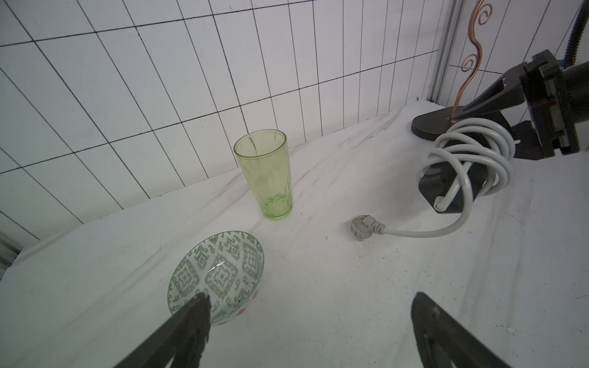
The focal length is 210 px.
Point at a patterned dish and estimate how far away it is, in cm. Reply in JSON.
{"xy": [219, 269], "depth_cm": 28.9}
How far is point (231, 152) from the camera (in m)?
0.528
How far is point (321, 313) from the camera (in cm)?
25.3
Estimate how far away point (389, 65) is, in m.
0.614
